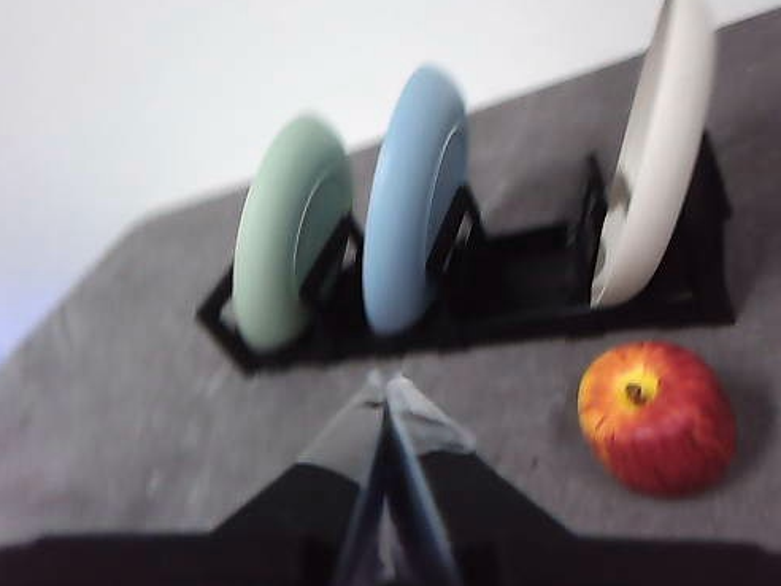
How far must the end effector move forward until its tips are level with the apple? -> Roughly 6.6 inches ahead of the tips.
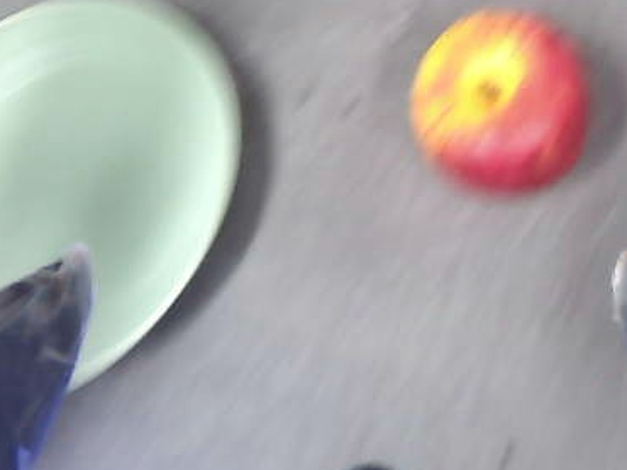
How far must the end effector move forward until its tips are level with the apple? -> Roughly 6.2 inches ahead of the tips.
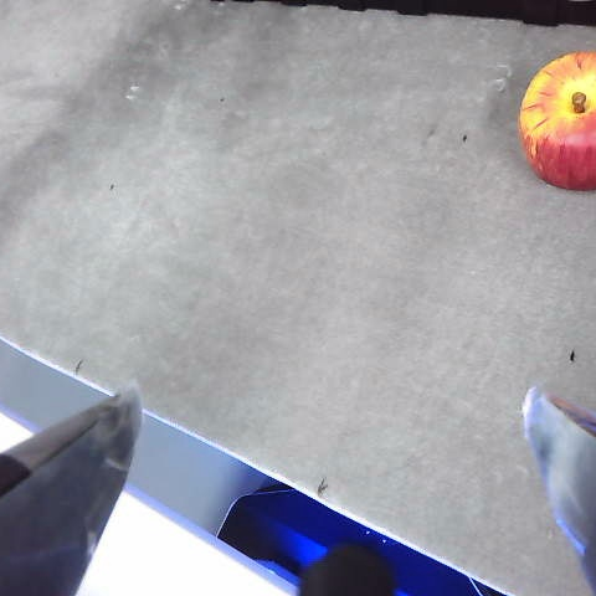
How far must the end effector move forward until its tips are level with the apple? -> Roughly 7.5 inches ahead of the tips.
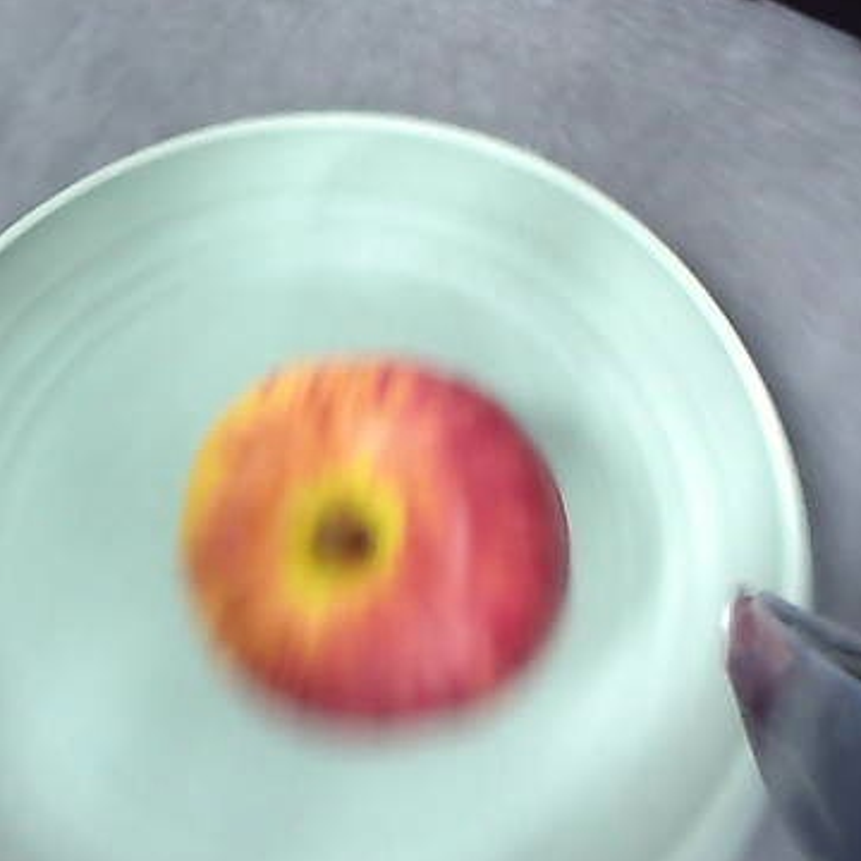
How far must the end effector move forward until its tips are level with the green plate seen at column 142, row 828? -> Roughly 2.4 inches ahead of the tips.
